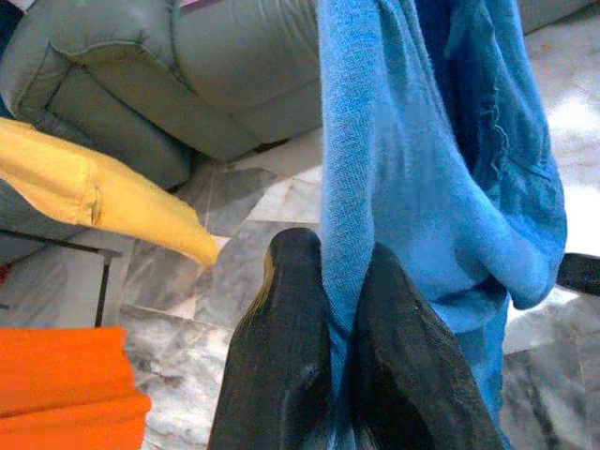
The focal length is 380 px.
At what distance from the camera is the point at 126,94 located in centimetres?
85.2

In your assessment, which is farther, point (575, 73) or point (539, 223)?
point (575, 73)

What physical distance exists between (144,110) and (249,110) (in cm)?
25.0

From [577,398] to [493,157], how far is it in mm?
631

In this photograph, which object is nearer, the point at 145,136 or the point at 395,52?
the point at 395,52

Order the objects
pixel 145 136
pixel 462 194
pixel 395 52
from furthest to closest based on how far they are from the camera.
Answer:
pixel 145 136, pixel 462 194, pixel 395 52

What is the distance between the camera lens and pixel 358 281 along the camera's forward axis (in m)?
0.069

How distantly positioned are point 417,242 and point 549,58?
1.000 m

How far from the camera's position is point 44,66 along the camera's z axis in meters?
0.784

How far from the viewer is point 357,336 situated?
0.218ft

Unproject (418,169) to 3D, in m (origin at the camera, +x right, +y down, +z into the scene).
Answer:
(0.034, -0.016, 0.112)

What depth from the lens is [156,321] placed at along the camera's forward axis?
41.03 inches

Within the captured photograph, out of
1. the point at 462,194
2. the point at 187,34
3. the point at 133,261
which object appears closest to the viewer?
the point at 462,194

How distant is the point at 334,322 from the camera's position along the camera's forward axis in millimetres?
69

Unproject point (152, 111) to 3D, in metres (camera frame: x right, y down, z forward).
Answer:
(-0.359, -0.266, 0.897)

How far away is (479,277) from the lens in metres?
0.143

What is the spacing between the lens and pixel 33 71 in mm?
793

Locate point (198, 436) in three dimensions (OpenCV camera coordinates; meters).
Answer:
(-0.238, 0.482, 0.849)

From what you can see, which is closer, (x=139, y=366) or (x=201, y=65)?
(x=201, y=65)

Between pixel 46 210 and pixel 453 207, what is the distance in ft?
2.359

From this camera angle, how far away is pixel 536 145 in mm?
170

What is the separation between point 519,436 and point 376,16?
74.3 centimetres

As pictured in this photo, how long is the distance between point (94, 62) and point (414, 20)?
34.20 inches
